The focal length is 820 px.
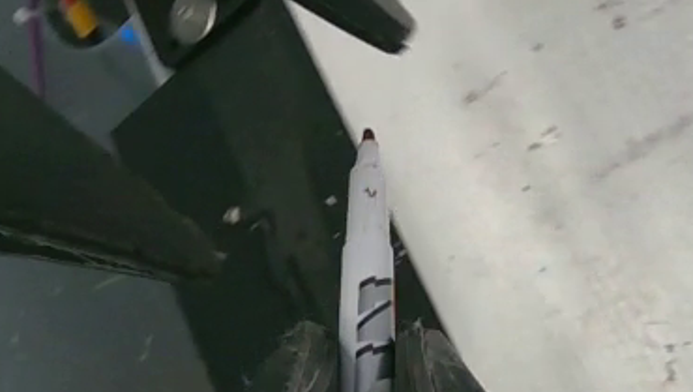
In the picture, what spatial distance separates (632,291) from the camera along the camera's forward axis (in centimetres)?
31.2

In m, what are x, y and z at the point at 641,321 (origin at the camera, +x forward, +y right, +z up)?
(0.310, 0.115, -0.049)

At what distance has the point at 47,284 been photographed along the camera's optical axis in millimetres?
496

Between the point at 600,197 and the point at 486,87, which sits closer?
the point at 600,197

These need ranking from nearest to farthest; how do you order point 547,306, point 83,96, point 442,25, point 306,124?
point 547,306, point 442,25, point 306,124, point 83,96

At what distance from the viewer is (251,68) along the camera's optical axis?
418 mm

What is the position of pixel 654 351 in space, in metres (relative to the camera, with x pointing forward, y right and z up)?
(0.306, 0.119, -0.060)

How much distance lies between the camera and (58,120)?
0.186 meters

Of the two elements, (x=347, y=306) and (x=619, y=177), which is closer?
(x=347, y=306)

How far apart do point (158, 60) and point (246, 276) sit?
0.132 metres

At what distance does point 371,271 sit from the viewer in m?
0.151

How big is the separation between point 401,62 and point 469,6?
1.55 inches

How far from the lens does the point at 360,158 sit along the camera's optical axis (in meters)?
0.174

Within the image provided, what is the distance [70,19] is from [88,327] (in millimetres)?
177

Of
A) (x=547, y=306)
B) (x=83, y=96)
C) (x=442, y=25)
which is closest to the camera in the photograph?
(x=547, y=306)

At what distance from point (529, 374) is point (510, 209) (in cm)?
6.9

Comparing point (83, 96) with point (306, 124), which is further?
point (83, 96)

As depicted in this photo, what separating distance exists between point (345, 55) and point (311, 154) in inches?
1.95

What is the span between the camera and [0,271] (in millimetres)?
522

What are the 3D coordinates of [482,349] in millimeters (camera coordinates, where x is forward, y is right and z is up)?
(345, 59, -66)

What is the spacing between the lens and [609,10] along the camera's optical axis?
0.323 m

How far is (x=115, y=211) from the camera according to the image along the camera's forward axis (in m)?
0.173

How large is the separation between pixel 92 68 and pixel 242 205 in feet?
0.456
